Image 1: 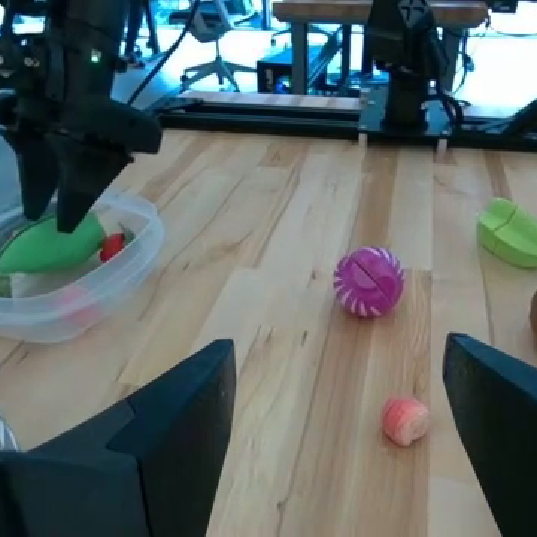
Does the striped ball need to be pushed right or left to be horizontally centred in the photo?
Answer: left
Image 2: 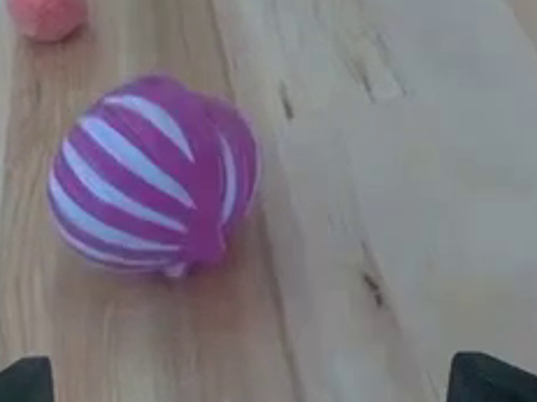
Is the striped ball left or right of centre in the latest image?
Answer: left
